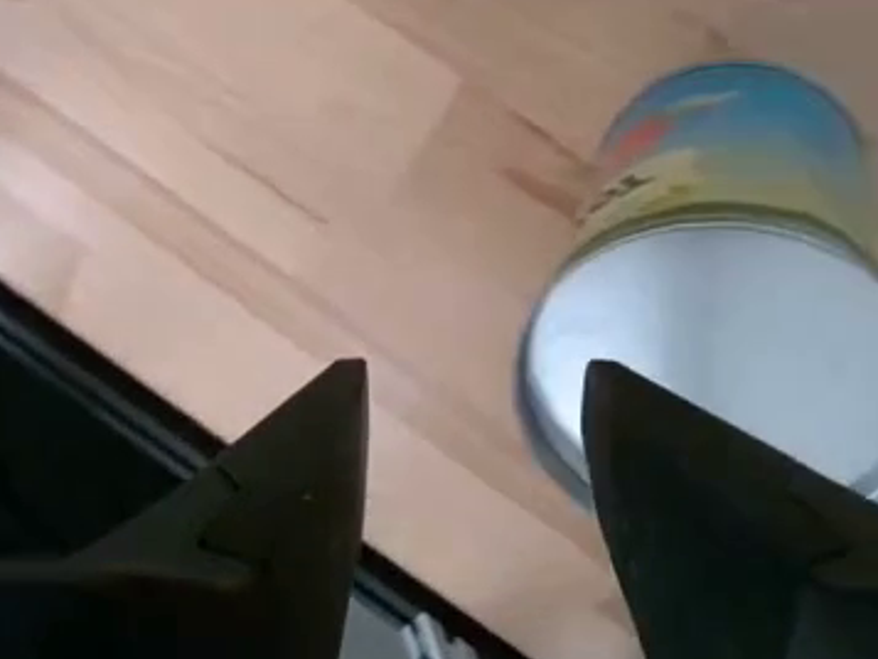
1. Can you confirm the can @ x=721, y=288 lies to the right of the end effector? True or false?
True.
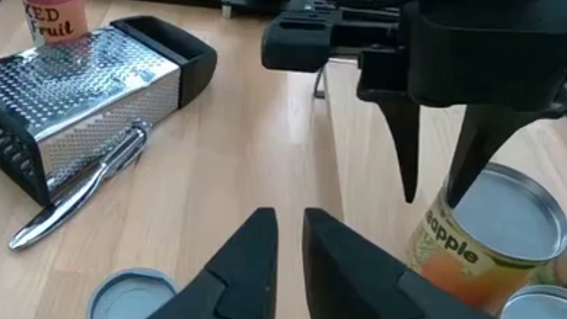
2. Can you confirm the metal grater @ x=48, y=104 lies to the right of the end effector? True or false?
False.
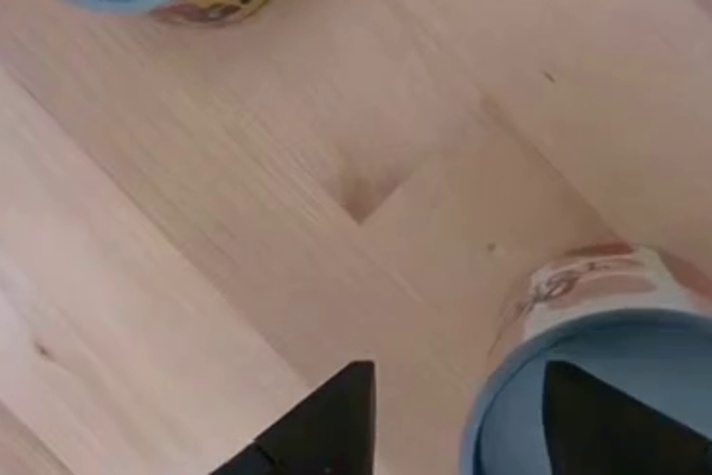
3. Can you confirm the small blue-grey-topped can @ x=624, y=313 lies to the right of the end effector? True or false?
True.
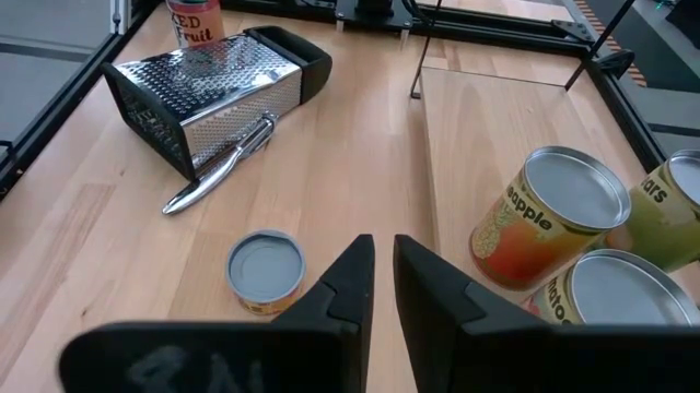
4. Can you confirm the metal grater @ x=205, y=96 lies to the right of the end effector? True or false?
False.
